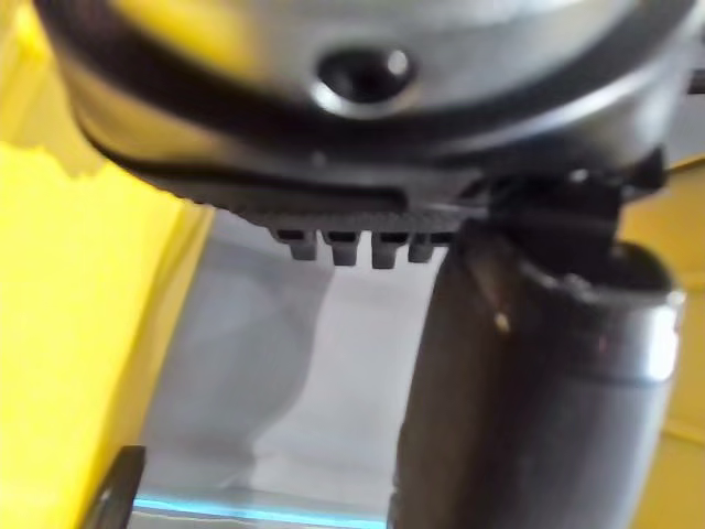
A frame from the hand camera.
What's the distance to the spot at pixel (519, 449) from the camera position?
Its depth is about 1.9 inches.
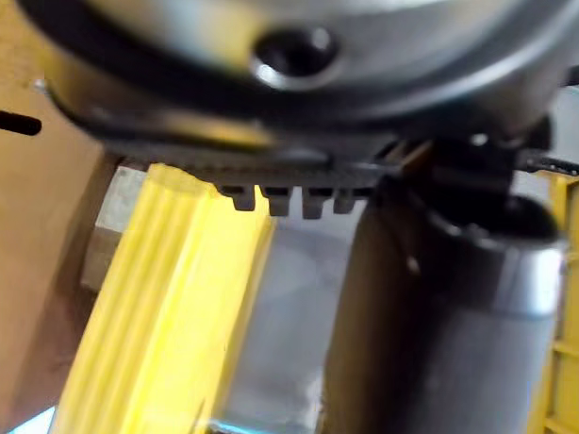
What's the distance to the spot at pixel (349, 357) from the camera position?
Its depth is about 2.4 inches.
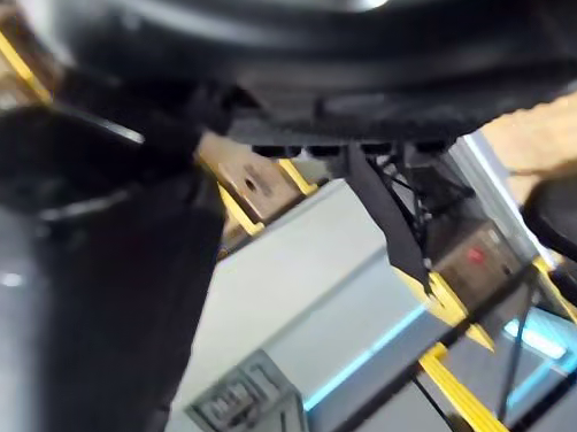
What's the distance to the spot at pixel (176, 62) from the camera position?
Its depth is about 2.0 inches.
